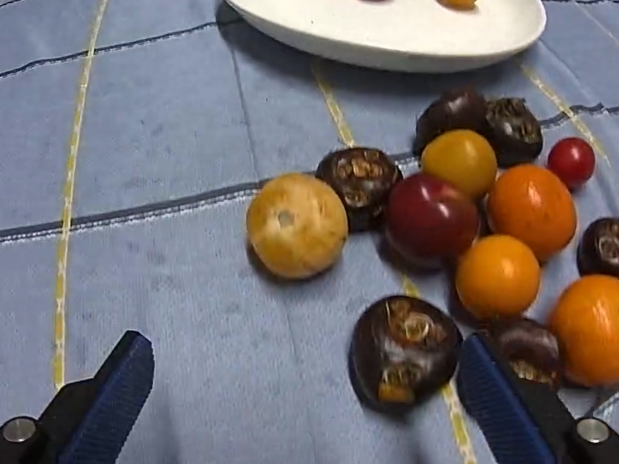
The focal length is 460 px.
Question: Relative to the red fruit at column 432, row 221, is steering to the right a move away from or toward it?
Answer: Toward.

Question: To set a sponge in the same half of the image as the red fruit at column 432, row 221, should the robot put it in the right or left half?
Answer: Right.

